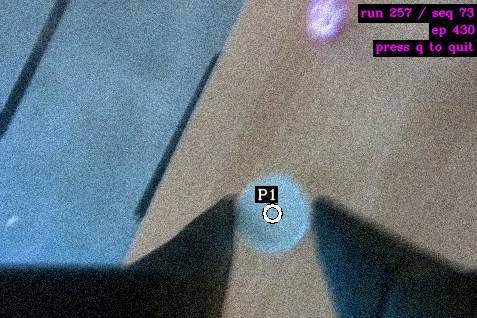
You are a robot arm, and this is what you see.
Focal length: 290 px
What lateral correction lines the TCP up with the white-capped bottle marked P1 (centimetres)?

0.3 centimeters to the left

